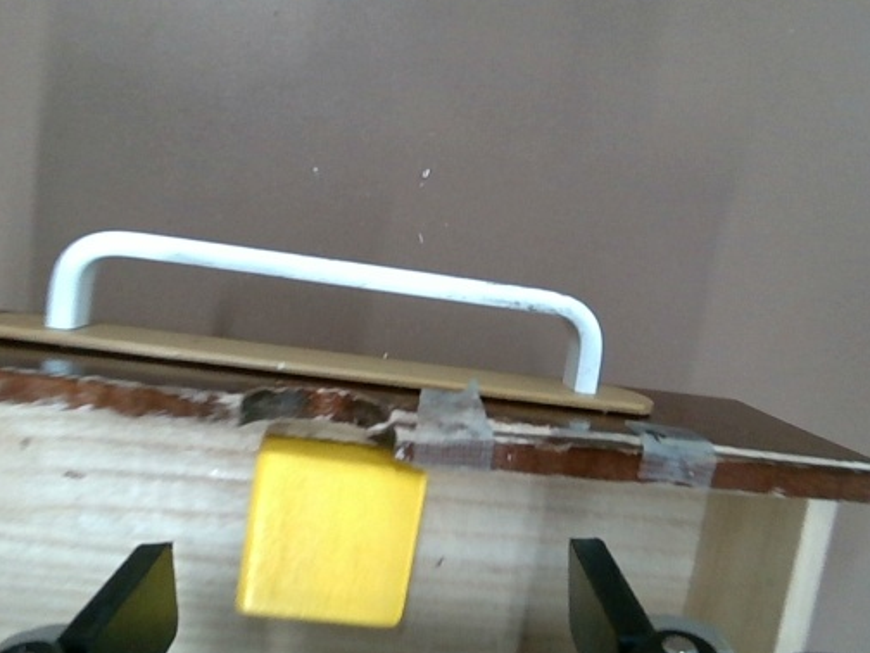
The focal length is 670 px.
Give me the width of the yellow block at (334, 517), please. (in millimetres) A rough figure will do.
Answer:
About 47 millimetres across.
